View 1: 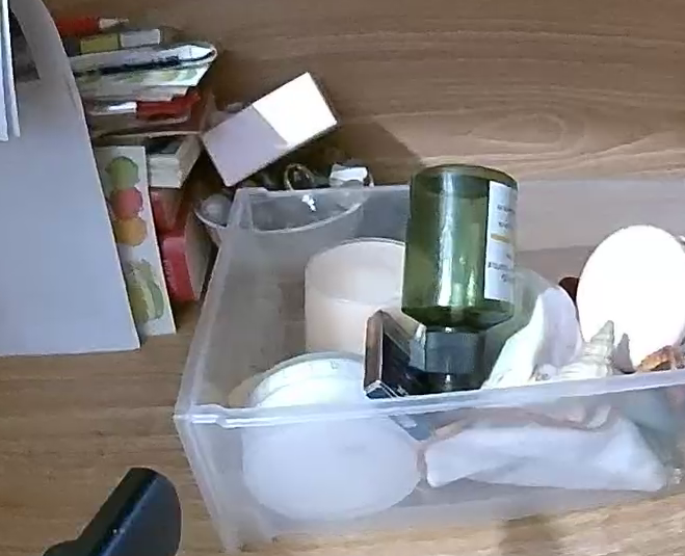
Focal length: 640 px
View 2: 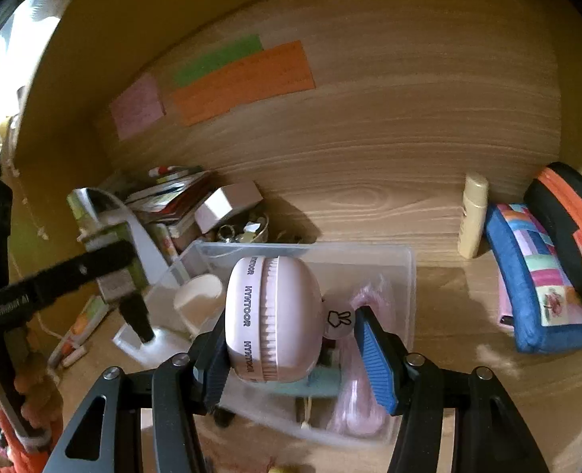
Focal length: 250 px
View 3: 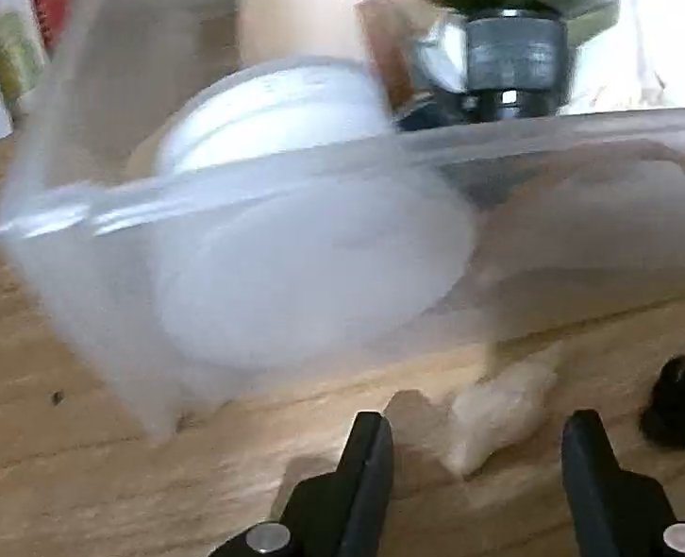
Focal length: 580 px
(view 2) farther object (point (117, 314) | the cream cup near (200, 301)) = Point (117, 314).
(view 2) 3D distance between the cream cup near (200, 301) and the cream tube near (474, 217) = 296 mm.
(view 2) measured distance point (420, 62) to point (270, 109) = 188 mm.
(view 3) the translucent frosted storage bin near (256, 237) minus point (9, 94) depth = -117 mm.
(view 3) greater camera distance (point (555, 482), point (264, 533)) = Point (555, 482).
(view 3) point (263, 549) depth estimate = 78 mm.
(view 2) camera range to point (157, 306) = 238 mm.
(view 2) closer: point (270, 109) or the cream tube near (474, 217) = The cream tube near (474, 217).
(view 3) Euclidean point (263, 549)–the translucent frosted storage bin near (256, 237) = 46 mm.
